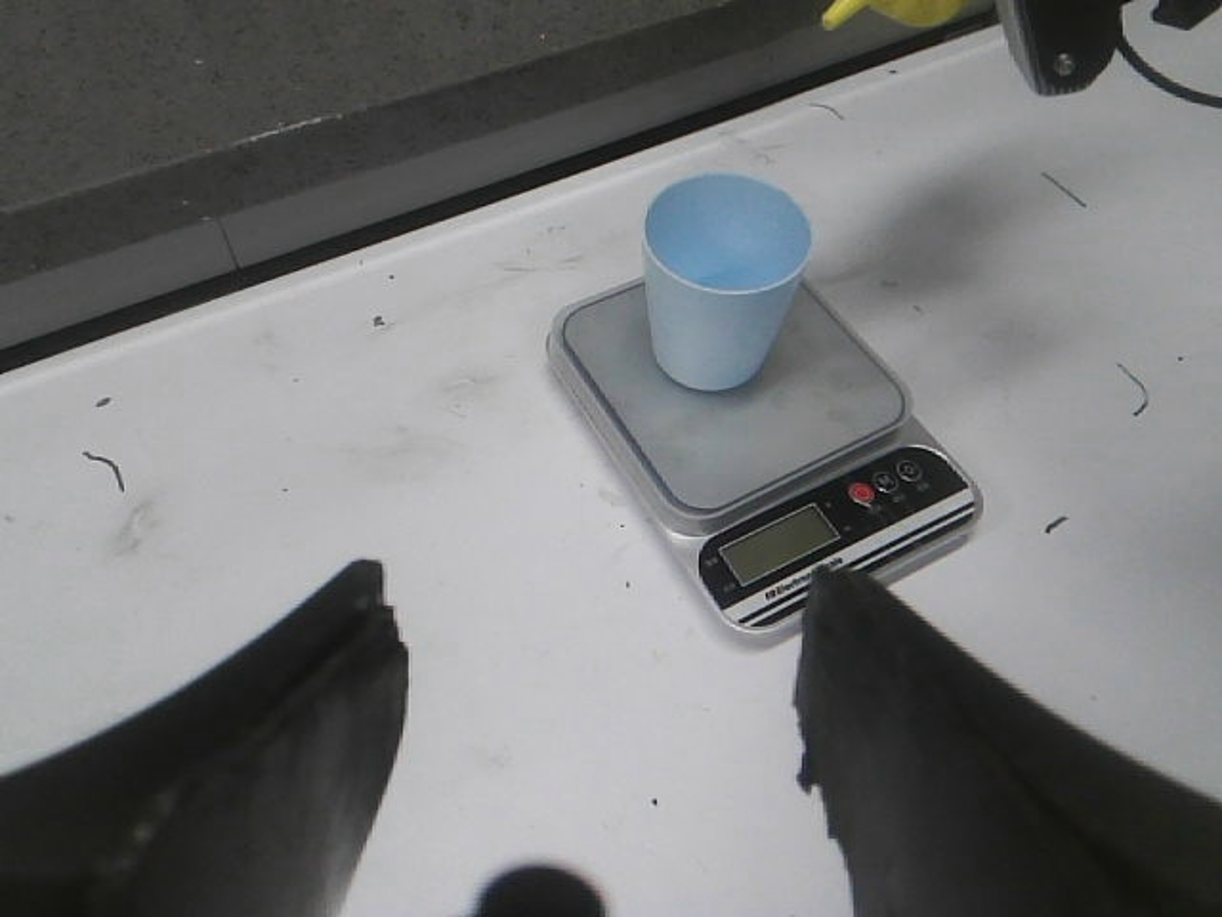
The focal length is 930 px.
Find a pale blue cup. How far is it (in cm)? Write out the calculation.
Location: (728, 237)
Opposite edges: (727, 174), (727, 388)
Span in the image = 388 - 174 = 214 px
Actual span ≈ 9.9 cm
Depth = focal length * actual span / span in the image = 930 * 9.9 / 214 = 43.0 cm
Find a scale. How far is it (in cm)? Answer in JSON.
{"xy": [791, 472], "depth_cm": 43.5}
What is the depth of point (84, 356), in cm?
51.4
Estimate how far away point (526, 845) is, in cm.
36.9
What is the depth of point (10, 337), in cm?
50.3
